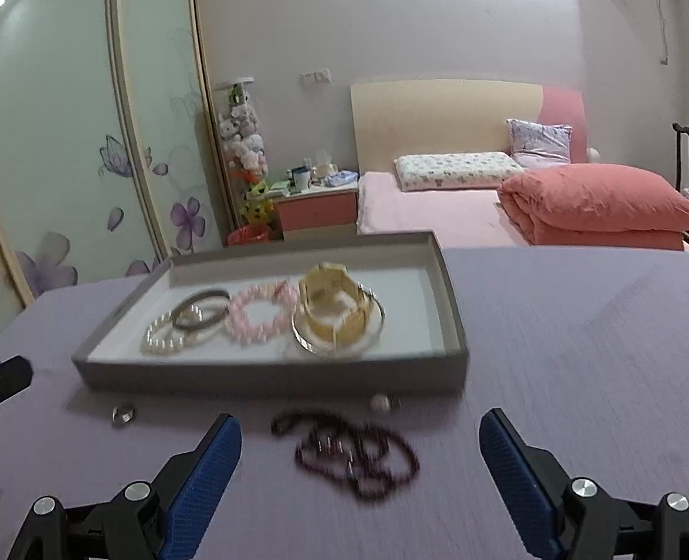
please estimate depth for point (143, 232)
Somewhere near 143.7 cm.
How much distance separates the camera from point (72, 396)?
About 25.5 cm from the camera.
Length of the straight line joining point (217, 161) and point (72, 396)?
It's about 214.7 cm.
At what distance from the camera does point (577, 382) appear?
Close to 20.1 cm.
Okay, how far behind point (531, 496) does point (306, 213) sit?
I'd say 190.9 cm.
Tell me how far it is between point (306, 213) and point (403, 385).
Straight line: 183.0 cm.
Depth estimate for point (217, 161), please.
Estimated at 213.8 cm.
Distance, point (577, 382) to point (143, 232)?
The distance is about 165.1 cm.
